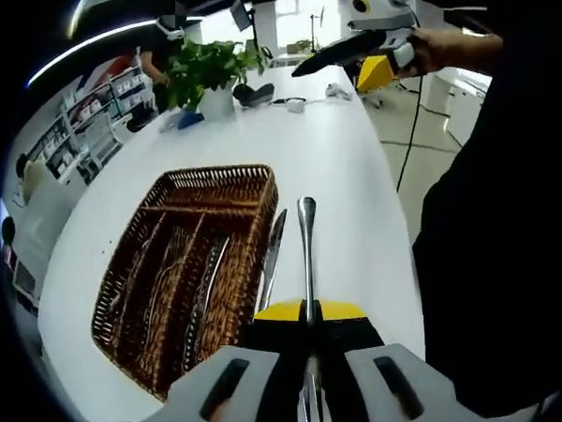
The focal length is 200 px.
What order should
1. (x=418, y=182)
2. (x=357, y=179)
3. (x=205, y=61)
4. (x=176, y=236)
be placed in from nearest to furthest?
(x=176, y=236) < (x=357, y=179) < (x=205, y=61) < (x=418, y=182)

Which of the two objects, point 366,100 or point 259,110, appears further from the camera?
point 366,100

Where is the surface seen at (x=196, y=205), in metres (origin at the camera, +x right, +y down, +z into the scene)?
(-0.158, -0.010, 0.342)

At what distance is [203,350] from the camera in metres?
0.18

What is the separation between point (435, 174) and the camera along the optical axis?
4.086ft

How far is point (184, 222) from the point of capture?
0.964 feet

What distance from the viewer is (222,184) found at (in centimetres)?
35.4

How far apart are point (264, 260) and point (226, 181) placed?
0.17 meters

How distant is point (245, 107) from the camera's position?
692mm

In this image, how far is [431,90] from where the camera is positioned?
1.86 m

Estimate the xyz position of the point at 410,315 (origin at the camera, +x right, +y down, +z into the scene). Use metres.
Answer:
(0.151, 0.125, 0.173)

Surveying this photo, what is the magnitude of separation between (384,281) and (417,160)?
1.66m

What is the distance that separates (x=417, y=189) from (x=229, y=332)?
1.48 metres

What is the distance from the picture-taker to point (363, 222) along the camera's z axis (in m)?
0.27

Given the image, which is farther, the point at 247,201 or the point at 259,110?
the point at 259,110

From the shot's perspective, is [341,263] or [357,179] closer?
[341,263]

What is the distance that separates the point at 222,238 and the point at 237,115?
0.52 meters

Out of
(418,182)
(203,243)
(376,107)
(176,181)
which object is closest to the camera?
(203,243)

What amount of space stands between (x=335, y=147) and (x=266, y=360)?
42.5 cm

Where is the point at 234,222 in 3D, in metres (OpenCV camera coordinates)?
(-0.065, 0.016, 0.270)

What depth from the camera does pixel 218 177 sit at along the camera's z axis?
13.55 inches

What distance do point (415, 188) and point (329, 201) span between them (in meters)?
1.27

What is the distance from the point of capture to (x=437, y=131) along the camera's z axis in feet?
5.64
